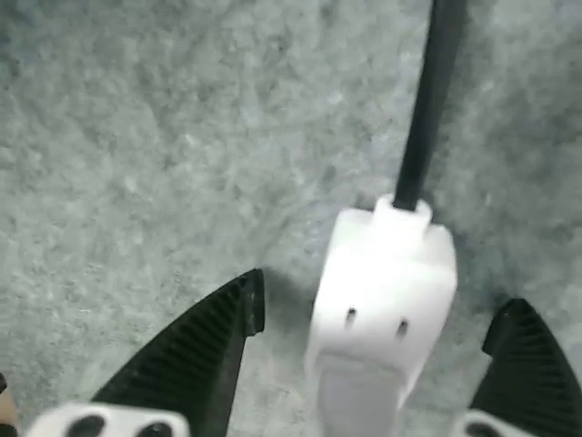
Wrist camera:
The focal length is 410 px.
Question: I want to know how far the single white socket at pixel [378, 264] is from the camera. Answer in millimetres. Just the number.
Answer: 92

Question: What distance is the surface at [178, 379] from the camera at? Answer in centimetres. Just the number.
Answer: 8.6

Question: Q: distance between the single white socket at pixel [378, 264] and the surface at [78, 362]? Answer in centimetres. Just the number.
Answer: 13.2

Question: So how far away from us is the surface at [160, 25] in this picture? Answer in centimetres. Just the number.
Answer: 9.0

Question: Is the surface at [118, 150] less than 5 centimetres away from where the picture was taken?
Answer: nope

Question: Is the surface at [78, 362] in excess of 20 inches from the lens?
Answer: nope

